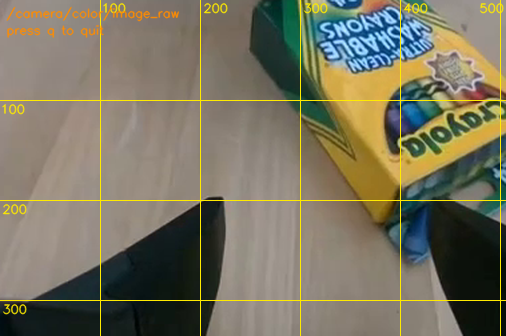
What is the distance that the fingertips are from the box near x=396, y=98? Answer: About 0.06 m.
